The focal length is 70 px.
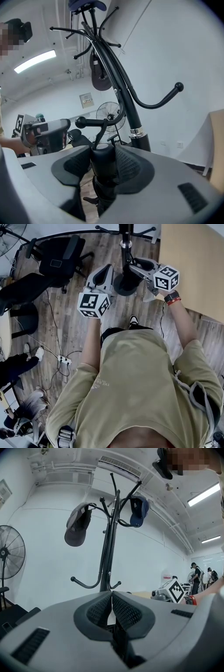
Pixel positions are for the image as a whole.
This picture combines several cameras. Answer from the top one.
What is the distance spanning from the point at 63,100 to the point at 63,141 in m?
2.732

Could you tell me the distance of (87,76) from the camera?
274.2cm

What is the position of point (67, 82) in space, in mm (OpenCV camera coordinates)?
(-1904, -1326, 2316)

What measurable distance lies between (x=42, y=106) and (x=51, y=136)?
3052 mm

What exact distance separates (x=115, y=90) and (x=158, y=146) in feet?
4.380

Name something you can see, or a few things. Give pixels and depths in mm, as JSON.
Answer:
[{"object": "black coat stand", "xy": [129, 111], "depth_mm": 167}]

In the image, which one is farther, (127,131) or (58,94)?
(58,94)

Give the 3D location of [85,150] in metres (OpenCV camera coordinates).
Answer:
(-0.038, 0.058, 0.085)

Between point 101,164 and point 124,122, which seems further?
point 124,122

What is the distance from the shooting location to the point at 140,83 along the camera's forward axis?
1.048 meters

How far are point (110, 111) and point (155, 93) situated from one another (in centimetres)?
118.5

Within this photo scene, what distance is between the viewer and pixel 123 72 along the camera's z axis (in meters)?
0.174

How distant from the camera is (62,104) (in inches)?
84.06

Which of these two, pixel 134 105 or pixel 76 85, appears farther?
pixel 76 85

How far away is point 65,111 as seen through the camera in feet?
7.014

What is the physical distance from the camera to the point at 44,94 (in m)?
1.852

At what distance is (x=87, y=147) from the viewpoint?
0.300 ft

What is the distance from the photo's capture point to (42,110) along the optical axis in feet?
5.745
